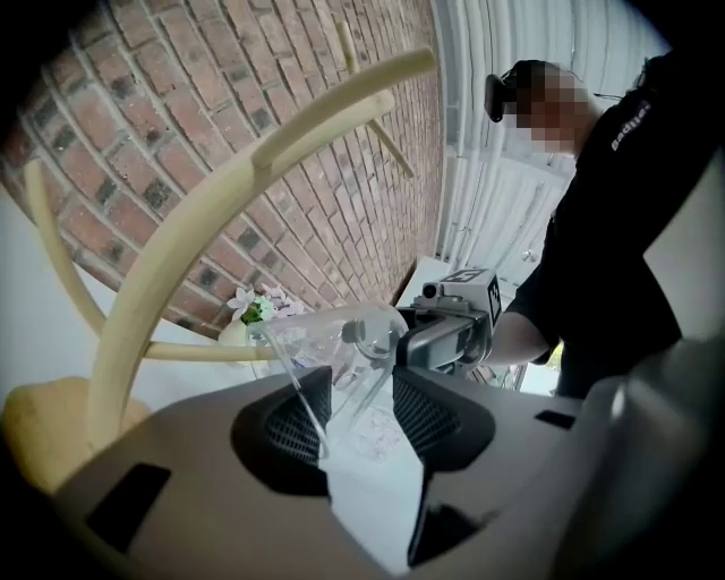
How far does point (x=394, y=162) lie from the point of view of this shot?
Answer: Approx. 0.663 metres.
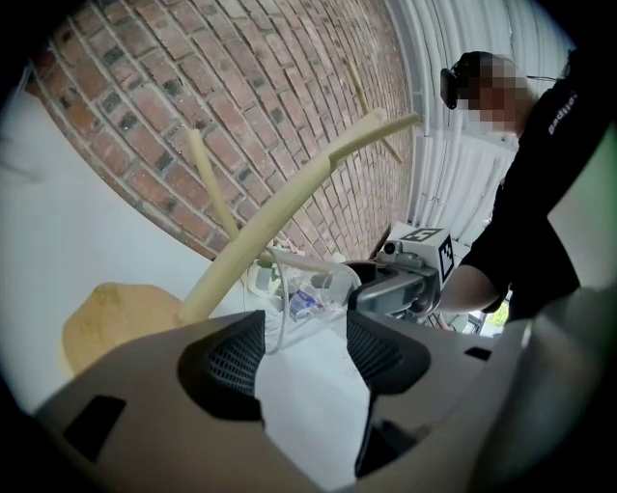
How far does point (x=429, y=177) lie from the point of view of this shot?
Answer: Approx. 1.299 metres.
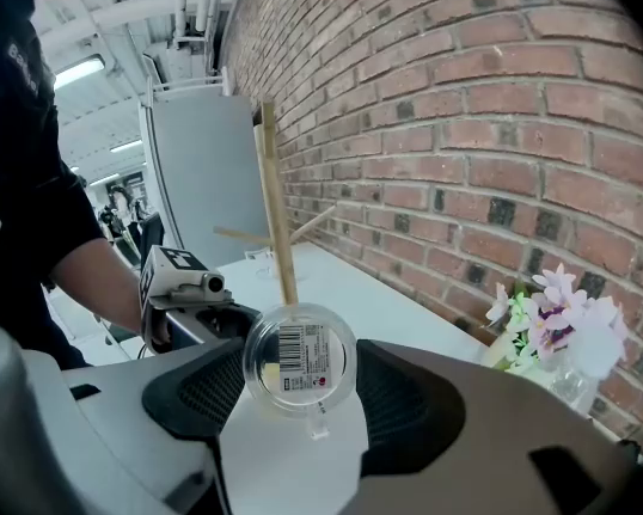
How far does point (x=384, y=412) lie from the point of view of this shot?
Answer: Approx. 0.067 metres.
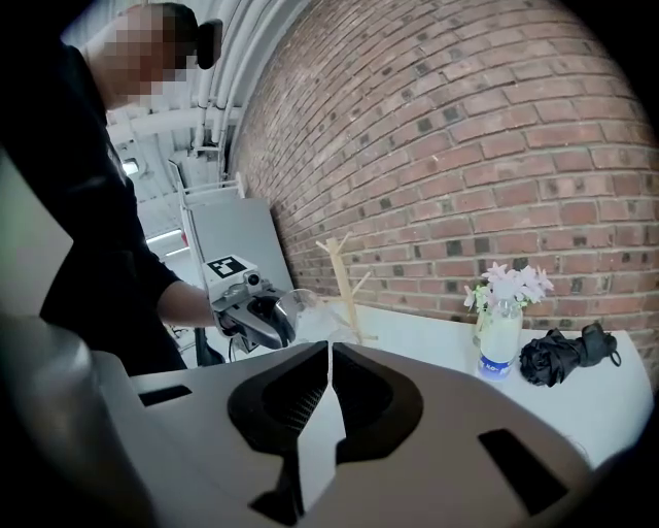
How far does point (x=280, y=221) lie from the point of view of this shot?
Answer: Approx. 1.084 metres.
